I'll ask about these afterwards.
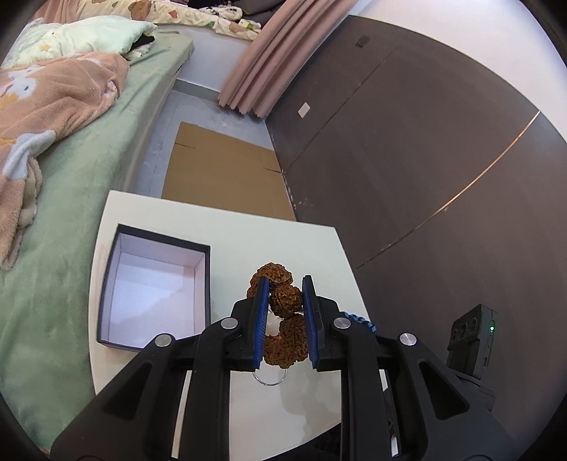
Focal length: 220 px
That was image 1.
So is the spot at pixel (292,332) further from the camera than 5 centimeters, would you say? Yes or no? yes
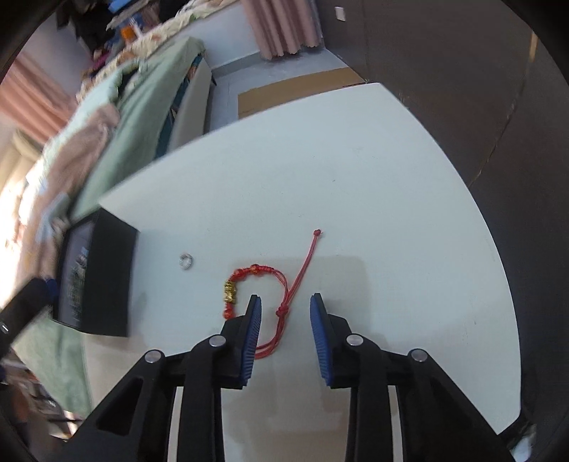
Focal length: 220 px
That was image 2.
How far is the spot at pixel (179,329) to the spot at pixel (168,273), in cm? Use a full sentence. A straight line from the spot at pixel (179,329) to the spot at pixel (168,273) would be 5.1 centimeters long.
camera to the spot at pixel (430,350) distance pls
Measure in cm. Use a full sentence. The camera sees the spot at pixel (430,350) at a depth of 9.9 centimeters.
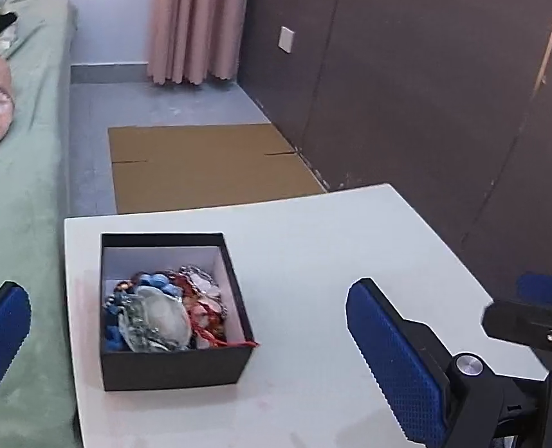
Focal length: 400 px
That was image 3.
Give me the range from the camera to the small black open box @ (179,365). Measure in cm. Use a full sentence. The distance from the camera to the small black open box @ (179,365) is 25.6 centimeters.
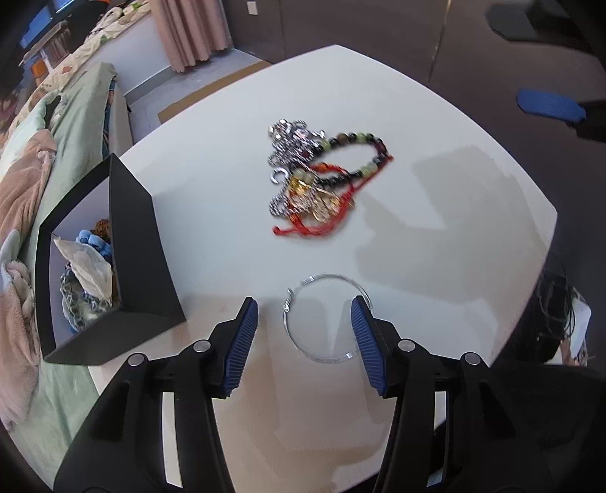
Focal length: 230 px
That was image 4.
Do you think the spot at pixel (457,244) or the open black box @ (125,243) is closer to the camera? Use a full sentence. Between the spot at pixel (457,244) and the open black box @ (125,243), the lens is nearest to the open black box @ (125,243).
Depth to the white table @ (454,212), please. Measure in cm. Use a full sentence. The white table @ (454,212) appears at a camera distance of 14.8 centimeters.
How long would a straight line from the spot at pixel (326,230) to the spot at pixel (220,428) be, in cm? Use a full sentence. The actual distance between the spot at pixel (326,230) and the spot at pixel (220,428) is close to 14.6 centimeters.
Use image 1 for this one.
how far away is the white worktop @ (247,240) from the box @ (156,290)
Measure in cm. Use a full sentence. The actual distance between the box @ (156,290) and the white worktop @ (247,240) is close to 16.4 centimeters.
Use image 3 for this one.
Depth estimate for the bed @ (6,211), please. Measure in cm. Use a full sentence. The bed @ (6,211) sits 36.9 centimeters from the camera.
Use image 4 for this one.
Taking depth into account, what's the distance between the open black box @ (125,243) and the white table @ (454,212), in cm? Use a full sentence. The distance from the open black box @ (125,243) to the white table @ (454,212) is 21.9 centimeters.
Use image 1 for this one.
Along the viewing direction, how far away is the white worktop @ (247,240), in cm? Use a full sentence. The camera is separated from the white worktop @ (247,240) by 33.8 centimeters.
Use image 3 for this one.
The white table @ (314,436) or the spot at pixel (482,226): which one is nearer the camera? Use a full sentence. Between the white table @ (314,436) and the spot at pixel (482,226), the one closer to the camera is the white table @ (314,436).
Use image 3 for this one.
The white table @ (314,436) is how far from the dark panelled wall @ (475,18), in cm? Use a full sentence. Measured point to point, the dark panelled wall @ (475,18) and the white table @ (314,436) are 86.1 centimeters apart.
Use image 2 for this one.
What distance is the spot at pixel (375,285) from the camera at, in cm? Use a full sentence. From where the picture was taken, the spot at pixel (375,285) is about 12.5 centimeters away.
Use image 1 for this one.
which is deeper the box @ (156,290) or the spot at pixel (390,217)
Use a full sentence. Of the box @ (156,290) and the spot at pixel (390,217), the more remote from the camera is the spot at pixel (390,217).
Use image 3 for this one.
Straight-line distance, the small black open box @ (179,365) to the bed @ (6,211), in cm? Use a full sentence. Between the small black open box @ (179,365) and the bed @ (6,211), the distance is 28.3 centimeters.
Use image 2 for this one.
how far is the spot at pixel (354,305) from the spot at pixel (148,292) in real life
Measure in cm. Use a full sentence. Measured in 3D, the distance from the spot at pixel (148,292) to the spot at pixel (354,305) is 17.2 centimeters.
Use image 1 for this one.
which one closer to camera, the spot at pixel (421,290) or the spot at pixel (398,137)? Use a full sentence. Between the spot at pixel (421,290) and the spot at pixel (398,137), the one more in the foreground is the spot at pixel (421,290).
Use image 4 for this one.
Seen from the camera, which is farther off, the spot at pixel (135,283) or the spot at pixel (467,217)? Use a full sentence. Looking at the spot at pixel (135,283) and the spot at pixel (467,217), the one further back is the spot at pixel (467,217).
